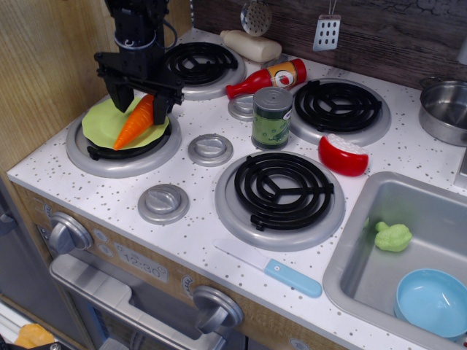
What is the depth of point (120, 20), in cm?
40.7
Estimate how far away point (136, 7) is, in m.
0.402
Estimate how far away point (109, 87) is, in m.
0.487
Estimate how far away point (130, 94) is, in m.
0.525
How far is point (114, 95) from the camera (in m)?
0.496
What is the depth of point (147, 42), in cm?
42.7
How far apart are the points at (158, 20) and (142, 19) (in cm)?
2.2
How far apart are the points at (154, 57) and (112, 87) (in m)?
0.064
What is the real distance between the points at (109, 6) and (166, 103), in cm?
11.4
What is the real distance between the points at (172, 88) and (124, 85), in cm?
5.7
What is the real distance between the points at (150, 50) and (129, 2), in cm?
5.3
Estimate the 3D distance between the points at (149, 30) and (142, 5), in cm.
2.8
